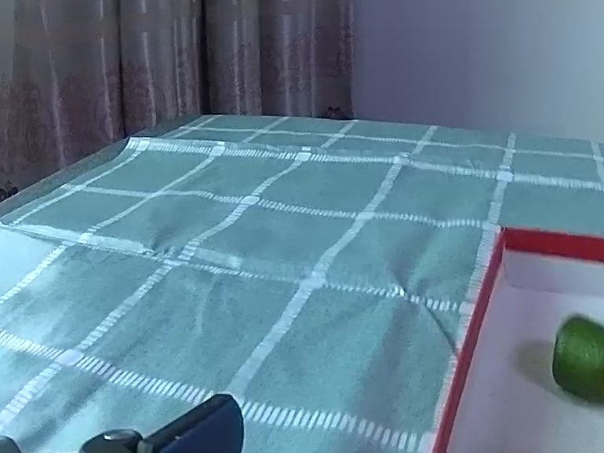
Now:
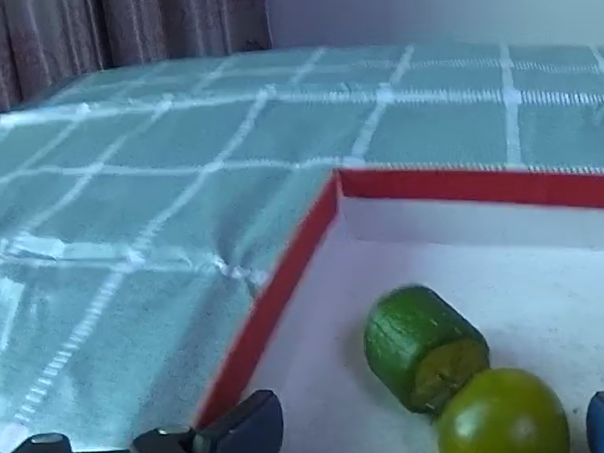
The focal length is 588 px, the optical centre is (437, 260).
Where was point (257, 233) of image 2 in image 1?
[424, 271]
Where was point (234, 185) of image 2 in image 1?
[394, 232]
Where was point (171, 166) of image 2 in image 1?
[326, 209]
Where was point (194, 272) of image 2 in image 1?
[379, 294]
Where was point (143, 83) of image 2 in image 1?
[268, 132]
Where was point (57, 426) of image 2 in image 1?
[276, 397]
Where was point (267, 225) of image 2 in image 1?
[431, 267]
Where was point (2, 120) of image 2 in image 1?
[131, 142]
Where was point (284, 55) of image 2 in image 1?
[400, 127]
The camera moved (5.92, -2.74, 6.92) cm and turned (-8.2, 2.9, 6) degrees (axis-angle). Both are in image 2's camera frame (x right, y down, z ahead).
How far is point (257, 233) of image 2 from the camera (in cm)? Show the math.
Same point in image 1: (424, 271)
Lens distortion: too large to triangulate
Depth by eye ~ 26.9 cm
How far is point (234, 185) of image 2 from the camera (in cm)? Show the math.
Same point in image 1: (394, 232)
Lens distortion: too large to triangulate
Depth by eye ~ 31.3 cm
